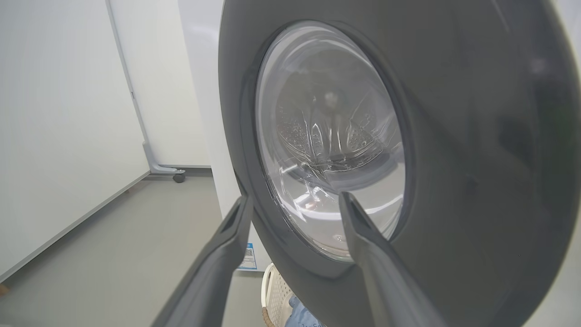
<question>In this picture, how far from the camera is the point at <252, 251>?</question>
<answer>59.5cm, roughly.</answer>
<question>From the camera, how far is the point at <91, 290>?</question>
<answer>61.3cm from the camera.</answer>
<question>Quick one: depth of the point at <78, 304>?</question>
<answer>57.2cm from the camera.</answer>
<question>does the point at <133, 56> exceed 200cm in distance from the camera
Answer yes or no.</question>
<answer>no</answer>
